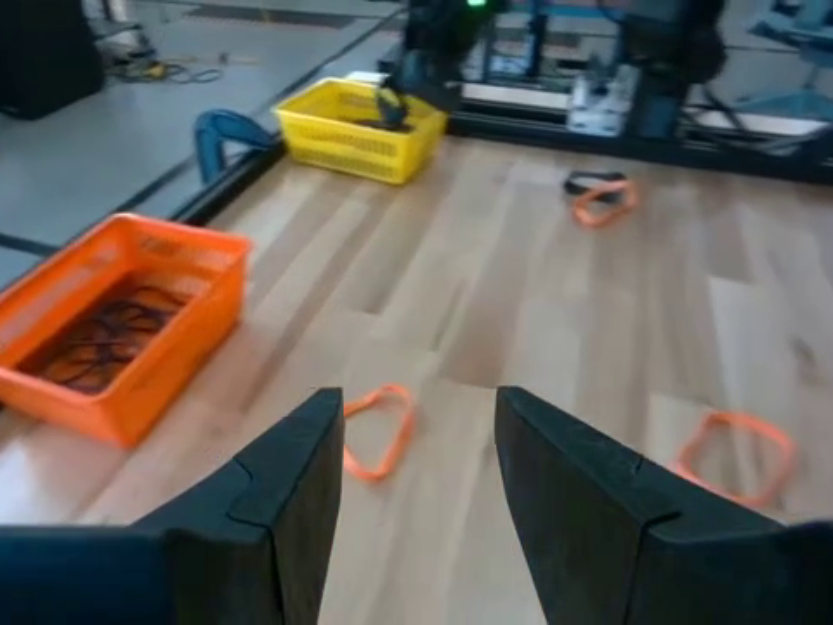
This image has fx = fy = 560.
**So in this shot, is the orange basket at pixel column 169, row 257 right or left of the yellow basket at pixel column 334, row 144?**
Left.

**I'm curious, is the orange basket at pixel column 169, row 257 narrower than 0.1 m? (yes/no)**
No.

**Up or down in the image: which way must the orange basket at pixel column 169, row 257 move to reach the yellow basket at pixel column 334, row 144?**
Up.

